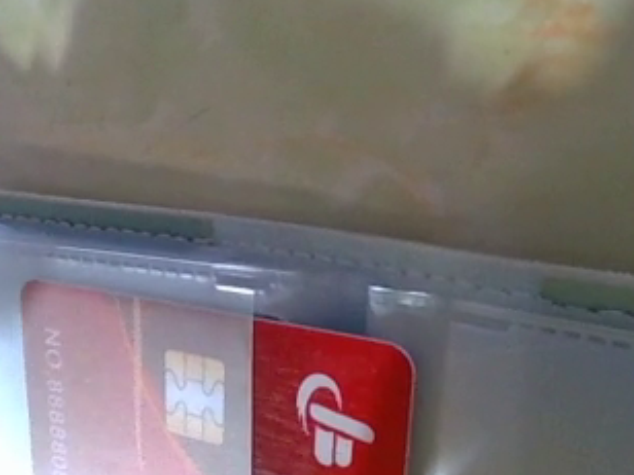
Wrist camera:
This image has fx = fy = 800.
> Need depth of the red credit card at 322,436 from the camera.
about 9.3 cm
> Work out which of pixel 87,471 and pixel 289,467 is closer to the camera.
pixel 289,467
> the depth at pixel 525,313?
about 8.1 cm
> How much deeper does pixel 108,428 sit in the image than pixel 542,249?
about 3.2 cm
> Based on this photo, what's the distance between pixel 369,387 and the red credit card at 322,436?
about 0.9 cm
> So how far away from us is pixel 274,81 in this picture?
about 9.6 cm
